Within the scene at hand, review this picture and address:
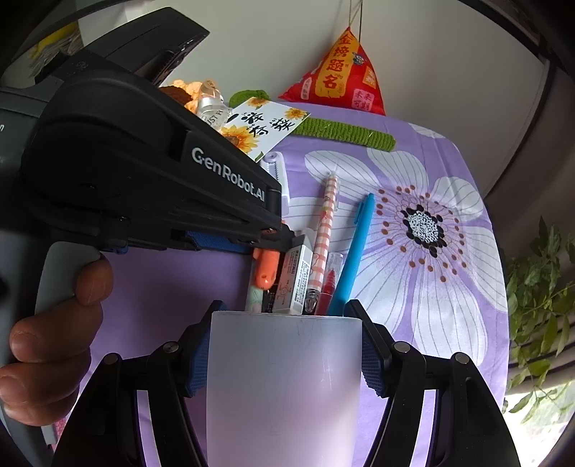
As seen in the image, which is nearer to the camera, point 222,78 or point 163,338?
point 163,338

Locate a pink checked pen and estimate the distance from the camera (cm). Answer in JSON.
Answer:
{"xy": [325, 230], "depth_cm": 15.8}

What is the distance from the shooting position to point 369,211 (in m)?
0.174

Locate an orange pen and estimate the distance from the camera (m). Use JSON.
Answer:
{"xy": [267, 268], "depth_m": 0.135}

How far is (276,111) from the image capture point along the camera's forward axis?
0.227 meters

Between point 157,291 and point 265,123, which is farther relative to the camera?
point 265,123

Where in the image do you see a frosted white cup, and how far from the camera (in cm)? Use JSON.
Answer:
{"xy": [284, 377], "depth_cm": 7.4}

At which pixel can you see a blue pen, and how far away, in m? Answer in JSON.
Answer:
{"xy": [354, 248], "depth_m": 0.152}

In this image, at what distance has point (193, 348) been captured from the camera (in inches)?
3.01

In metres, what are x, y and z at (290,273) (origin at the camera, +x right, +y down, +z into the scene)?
(0.003, 0.017, 0.133)

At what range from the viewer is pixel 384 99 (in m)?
0.405

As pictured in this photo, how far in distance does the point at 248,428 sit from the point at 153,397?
41 mm

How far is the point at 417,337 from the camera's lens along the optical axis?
129mm

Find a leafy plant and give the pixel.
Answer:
[539,287]

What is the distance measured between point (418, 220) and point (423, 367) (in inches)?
6.12

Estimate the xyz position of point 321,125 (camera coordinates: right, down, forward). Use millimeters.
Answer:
(41, -136, 222)

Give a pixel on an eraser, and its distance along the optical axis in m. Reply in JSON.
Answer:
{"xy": [298, 277], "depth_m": 0.131}

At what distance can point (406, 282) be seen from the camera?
151 millimetres

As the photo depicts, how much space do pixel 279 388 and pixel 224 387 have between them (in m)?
0.023

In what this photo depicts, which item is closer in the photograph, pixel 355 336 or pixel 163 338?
pixel 355 336

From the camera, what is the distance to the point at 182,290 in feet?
0.505

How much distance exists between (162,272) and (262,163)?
133mm

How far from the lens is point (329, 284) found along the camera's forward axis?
0.142 m
